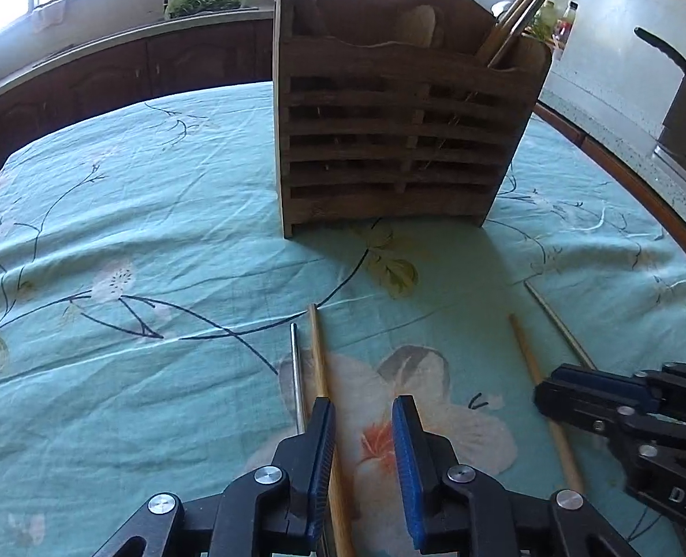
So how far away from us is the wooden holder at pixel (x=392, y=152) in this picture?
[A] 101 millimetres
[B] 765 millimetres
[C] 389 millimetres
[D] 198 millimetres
D
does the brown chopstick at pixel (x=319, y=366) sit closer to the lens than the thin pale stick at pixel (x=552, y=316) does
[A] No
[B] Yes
B
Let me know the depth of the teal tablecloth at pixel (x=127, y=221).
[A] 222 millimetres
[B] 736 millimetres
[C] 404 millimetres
A
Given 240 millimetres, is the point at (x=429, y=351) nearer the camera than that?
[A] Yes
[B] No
A
